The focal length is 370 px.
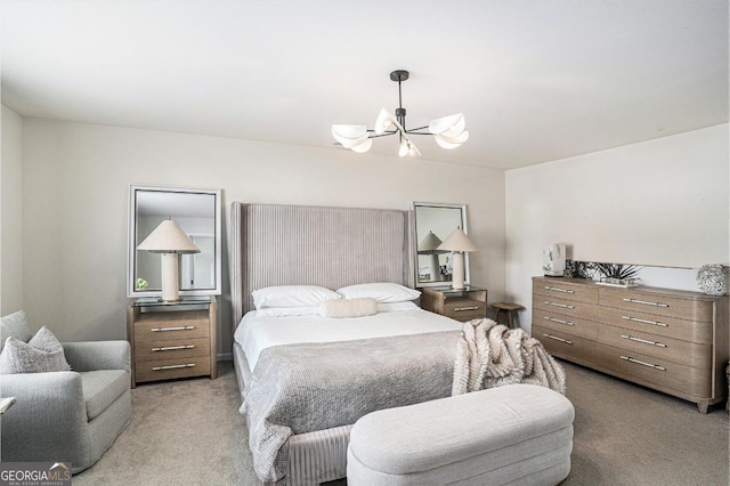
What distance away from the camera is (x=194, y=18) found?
1.83 m

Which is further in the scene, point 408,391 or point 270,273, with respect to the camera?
point 270,273

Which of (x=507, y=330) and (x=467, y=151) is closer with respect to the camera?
(x=507, y=330)

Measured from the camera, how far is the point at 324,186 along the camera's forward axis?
4438 millimetres

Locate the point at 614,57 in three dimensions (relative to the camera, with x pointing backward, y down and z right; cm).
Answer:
(-218, -108, 145)

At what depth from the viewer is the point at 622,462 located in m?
2.25

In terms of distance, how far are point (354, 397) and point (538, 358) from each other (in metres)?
1.35

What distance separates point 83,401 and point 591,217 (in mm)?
4886

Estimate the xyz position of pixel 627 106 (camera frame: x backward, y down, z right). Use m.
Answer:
(-2.91, -1.06, 2.04)

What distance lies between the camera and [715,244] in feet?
10.8

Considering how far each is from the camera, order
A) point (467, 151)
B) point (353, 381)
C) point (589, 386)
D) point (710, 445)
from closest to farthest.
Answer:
1. point (353, 381)
2. point (710, 445)
3. point (589, 386)
4. point (467, 151)

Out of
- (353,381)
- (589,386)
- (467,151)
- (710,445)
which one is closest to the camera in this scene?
(353,381)

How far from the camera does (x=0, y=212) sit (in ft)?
9.80

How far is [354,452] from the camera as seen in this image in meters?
1.68

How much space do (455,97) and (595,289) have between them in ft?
8.05

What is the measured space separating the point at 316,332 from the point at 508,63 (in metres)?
2.29

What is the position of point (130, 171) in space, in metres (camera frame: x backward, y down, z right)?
(-3.71, -0.71, -2.32)

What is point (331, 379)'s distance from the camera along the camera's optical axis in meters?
2.04

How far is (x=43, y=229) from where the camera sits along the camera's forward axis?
11.2 feet

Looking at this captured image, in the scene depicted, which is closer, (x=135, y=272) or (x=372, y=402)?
(x=372, y=402)

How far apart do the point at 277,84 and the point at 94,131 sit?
220cm

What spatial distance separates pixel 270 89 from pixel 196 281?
2.17 metres

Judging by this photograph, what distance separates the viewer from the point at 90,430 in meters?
2.16
